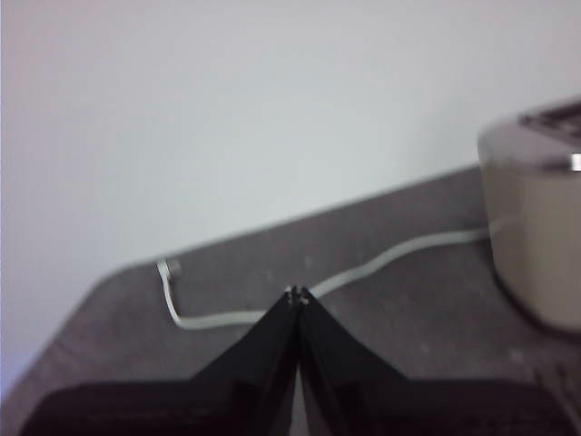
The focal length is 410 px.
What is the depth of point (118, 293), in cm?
72.9
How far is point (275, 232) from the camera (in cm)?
77.2
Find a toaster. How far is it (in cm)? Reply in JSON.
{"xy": [529, 153], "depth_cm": 32.0}
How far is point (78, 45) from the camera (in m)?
0.66
